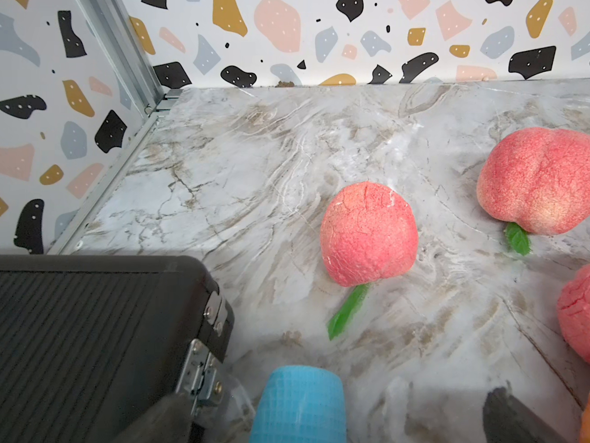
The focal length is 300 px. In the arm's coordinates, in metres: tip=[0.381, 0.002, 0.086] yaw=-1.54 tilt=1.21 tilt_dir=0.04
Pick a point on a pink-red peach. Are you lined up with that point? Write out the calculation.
Pink-red peach: at (545, 172)
Where the gripper would land if lowered straight down: (339, 436)
Offset right in the picture ≈ 0.131 m
Offset up in the picture ≈ 0.126 m
Picture right, in the arm's axes = (cos(yaw), sin(yaw)) = (cos(-1.54), sin(-1.54)) = (0.031, -1.000)
Picture up, in the arm's axes = (-sin(yaw), cos(yaw)) = (1.000, 0.031)
Move = offset right · picture right + offset up · picture up = 0.131 · (0.031, -1.000) + 0.126 · (1.000, 0.031) = (0.130, -0.127) m
Goal = tip + move = (0.381, 0.002) + (0.130, -0.127) = (0.511, -0.125) m
Distance to move = √(0.130² + (-0.127)²) = 0.182 m
Lined up (within 0.02 m)? 0.182 ≥ 0.02, so no
